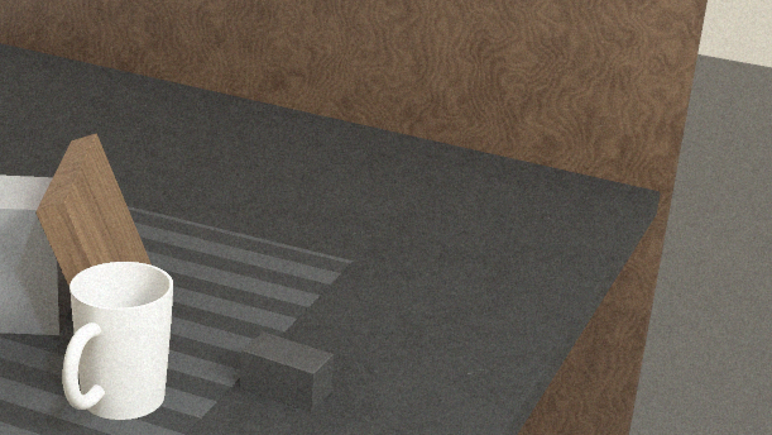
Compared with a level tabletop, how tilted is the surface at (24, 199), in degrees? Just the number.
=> 0
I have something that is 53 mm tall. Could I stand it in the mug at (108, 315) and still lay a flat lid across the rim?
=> yes
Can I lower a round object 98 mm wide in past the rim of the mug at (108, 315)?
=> no
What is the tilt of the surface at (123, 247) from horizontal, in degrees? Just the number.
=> 69
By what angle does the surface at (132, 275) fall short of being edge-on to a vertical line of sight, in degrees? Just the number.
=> 2
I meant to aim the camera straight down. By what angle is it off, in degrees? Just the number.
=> 66
